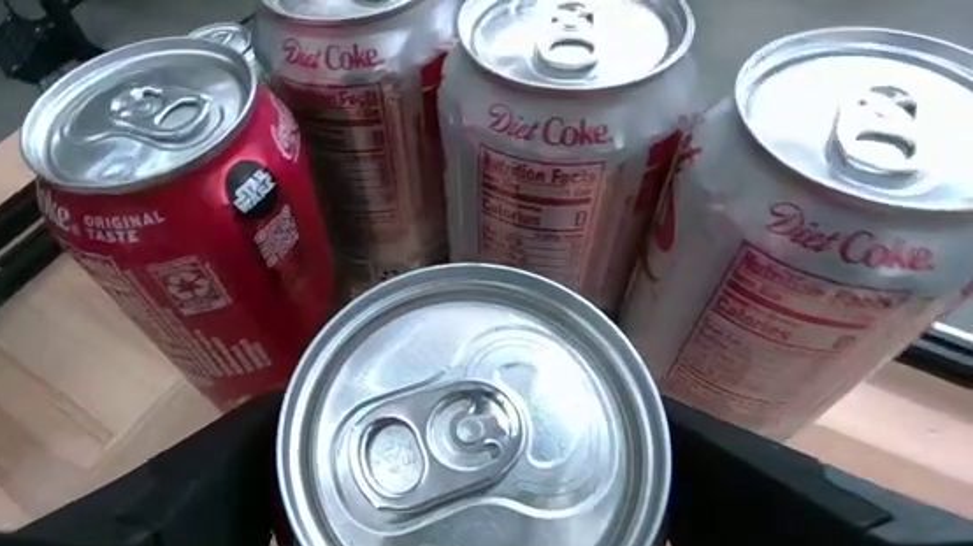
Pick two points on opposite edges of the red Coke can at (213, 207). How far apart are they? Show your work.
Real span ≈ 5.8 cm
Edges: (87, 271), (308, 160)
Apparent span = √((308 - 87)² + (271 - 160)²) = 247 px
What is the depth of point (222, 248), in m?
0.129
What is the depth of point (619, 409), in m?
0.082
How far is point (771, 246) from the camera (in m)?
0.111
